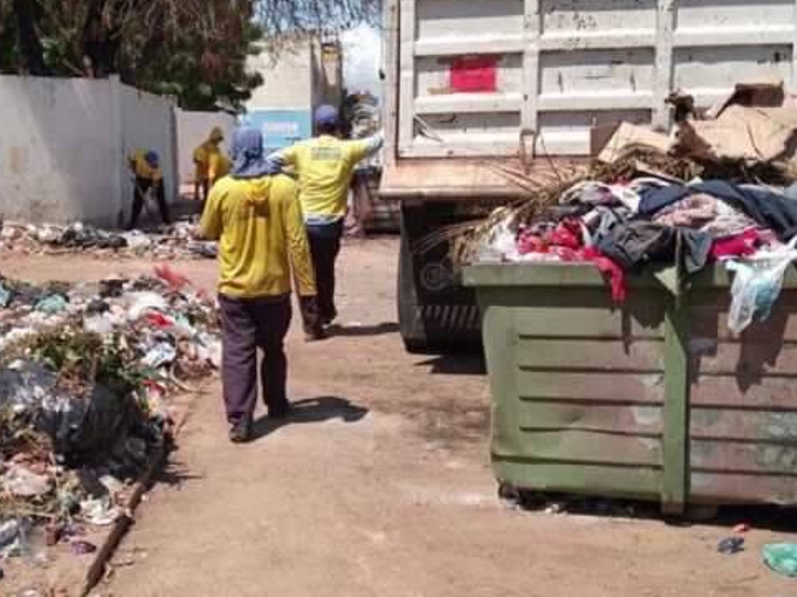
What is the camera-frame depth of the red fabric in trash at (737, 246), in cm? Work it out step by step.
Edges: (710, 254), (763, 237)
Actual span across the view ~ 21.7 cm
Apparent span = sqrt((763 - 710)**2 + (254 - 237)**2) = 56 px
Focal length ~ 1070 px
Depth = focal length * actual span / apparent span = 1070 * 21.7 / 56 = 414.6 cm
